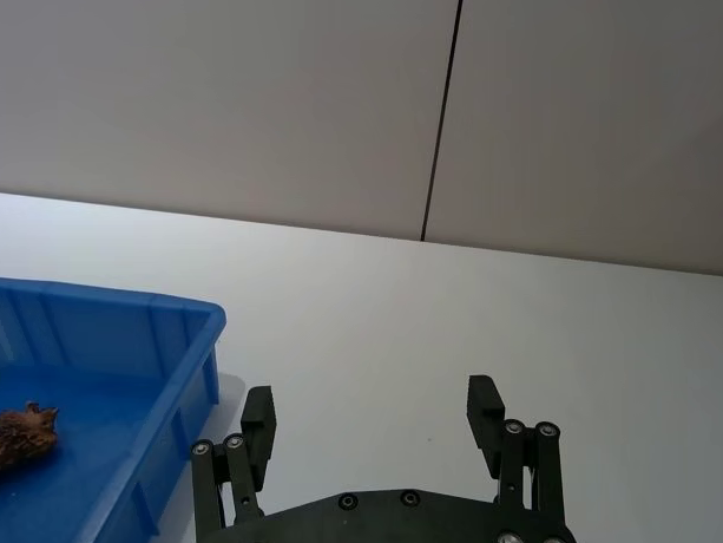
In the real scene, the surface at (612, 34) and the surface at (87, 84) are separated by 0.535m, point to point.
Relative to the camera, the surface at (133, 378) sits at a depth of 0.337m.
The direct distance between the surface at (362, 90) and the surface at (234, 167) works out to 0.174m.
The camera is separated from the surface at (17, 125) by 0.532m.
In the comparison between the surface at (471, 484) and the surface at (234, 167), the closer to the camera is the surface at (471, 484).
